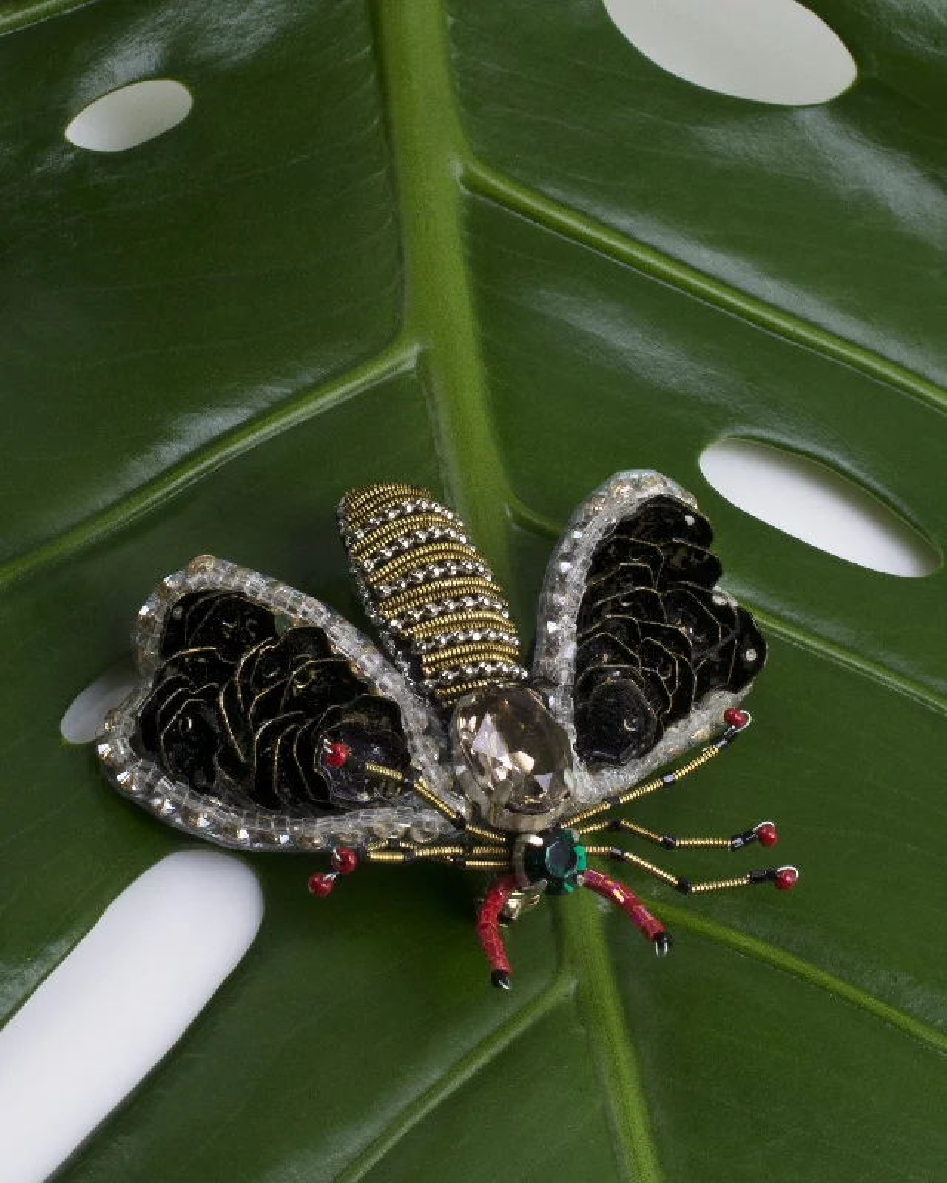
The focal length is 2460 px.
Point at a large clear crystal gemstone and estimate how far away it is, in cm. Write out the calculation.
Position in the image: (511, 756)
Edges: (484, 691), (540, 827)
Span in the image = sqrt((540 - 484)^2 + (827 - 691)^2) = 147 px
Physical span: about 1.5 cm
Depth = focal length * physical span / span in the image = 2460 * 1.5 / 147 = 25.1 cm
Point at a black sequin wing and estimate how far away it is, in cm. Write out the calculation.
Position in the image: (270, 720)
Edges: (136, 655), (459, 806)
Span in the image = sqrt((459 - 136)^2 + (806 - 655)^2) = 357 px
Physical span: about 3.5 cm
Depth = focal length * physical span / span in the image = 2460 * 3.5 / 357 = 24.1 cm
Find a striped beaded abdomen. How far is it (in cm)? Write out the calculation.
Position in the image: (428, 593)
Edges: (366, 487), (487, 685)
Span in the image = sqrt((487 - 366)^2 + (685 - 487)^2) = 232 px
Physical span: about 2.4 cm
Depth = focal length * physical span / span in the image = 2460 * 2.4 / 232 = 25.4 cm
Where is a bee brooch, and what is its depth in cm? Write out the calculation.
Position in the image: (447, 703)
Edges: (104, 732), (761, 667)
Span in the image = sqrt((761 - 104)^2 + (732 - 667)^2) = 660 px
Physical span: about 6.5 cm
Depth = focal length * physical span / span in the image = 2460 * 6.5 / 660 = 24.2 cm
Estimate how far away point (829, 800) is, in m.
0.26
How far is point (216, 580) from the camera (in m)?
0.24
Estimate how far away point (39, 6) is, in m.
0.27
